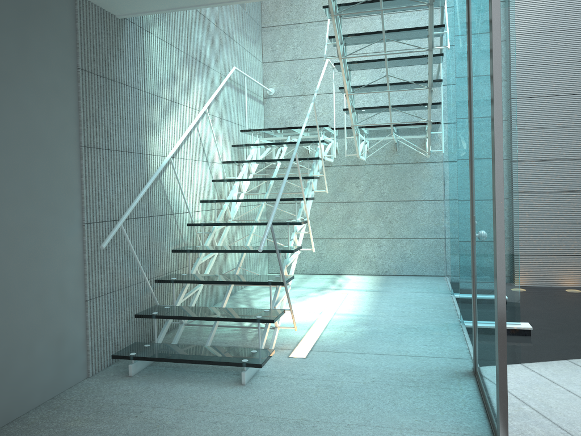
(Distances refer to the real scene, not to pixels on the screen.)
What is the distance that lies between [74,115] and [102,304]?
103 centimetres

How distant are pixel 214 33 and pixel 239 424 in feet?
11.0

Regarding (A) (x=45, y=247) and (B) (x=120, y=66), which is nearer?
(A) (x=45, y=247)

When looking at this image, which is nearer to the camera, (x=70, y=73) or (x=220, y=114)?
(x=70, y=73)

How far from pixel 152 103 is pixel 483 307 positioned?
2.37m

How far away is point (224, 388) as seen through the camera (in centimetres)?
244

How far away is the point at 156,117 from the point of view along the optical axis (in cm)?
338

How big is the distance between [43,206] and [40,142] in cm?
30

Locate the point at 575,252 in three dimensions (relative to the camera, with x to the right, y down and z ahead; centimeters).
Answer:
(276, 51, 486)

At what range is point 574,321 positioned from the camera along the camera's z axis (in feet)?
12.1

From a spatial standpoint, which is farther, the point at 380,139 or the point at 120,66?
the point at 380,139

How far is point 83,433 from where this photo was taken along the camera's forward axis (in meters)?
2.02

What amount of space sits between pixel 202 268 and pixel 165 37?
178cm

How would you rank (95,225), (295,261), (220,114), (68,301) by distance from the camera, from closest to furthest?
(68,301) < (95,225) < (295,261) < (220,114)

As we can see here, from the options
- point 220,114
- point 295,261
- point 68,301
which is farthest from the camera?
point 220,114

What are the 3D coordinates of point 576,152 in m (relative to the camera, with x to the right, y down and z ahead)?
(2.75, -0.46, 4.84)

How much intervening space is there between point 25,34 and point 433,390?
2.49 metres

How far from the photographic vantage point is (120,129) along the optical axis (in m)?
2.97

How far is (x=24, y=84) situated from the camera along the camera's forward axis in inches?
88.9

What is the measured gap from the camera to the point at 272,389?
7.95 ft

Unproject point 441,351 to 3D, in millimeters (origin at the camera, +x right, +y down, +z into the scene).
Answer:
(873, 872, 2915)

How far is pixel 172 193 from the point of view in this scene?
11.8ft

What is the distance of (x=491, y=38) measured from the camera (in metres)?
1.75
